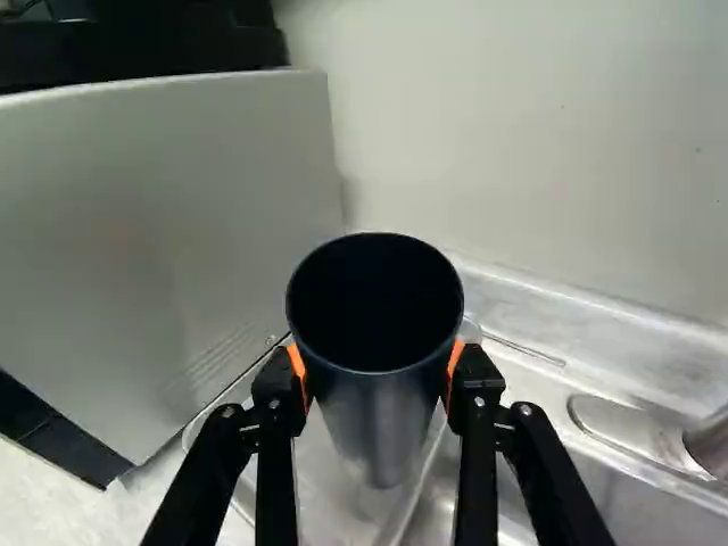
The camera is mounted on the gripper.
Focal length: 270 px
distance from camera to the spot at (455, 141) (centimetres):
33.4
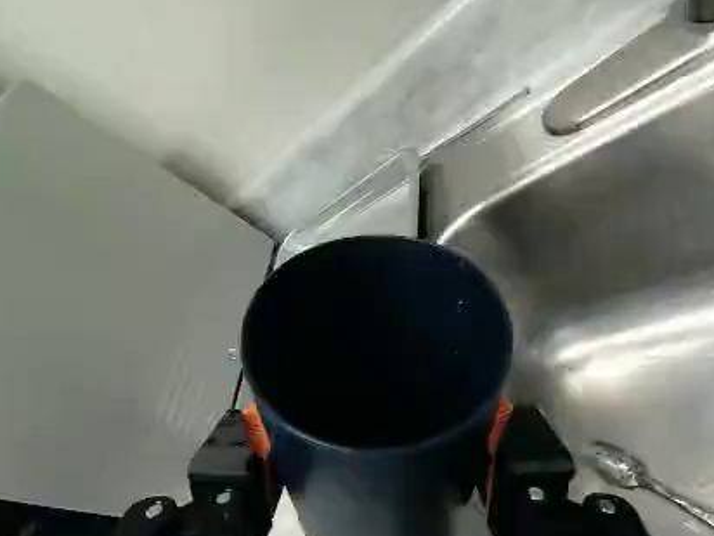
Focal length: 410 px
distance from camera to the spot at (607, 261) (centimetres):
37.3
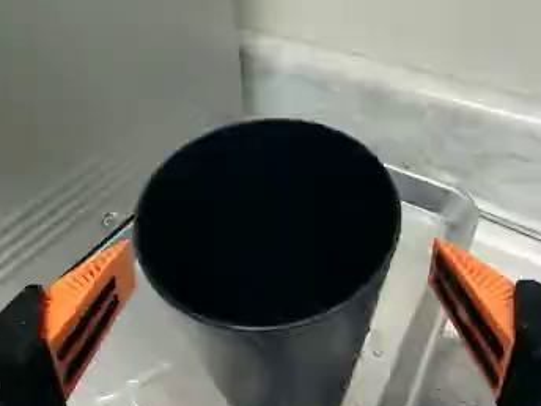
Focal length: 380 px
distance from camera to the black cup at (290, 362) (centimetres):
11.8
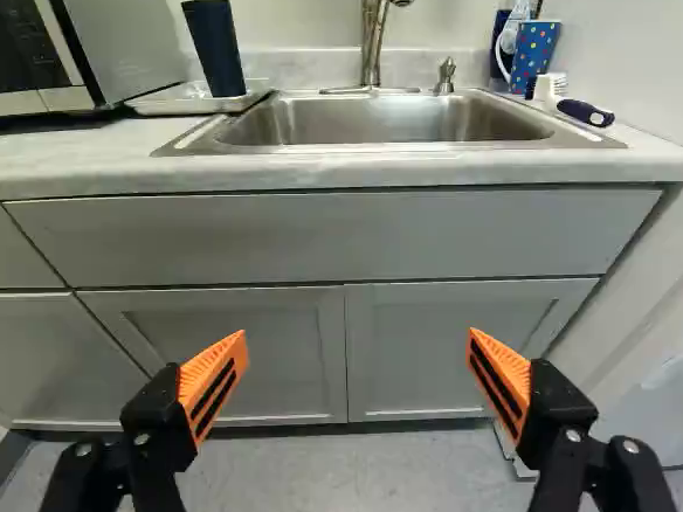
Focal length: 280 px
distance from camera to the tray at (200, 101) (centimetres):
56.0
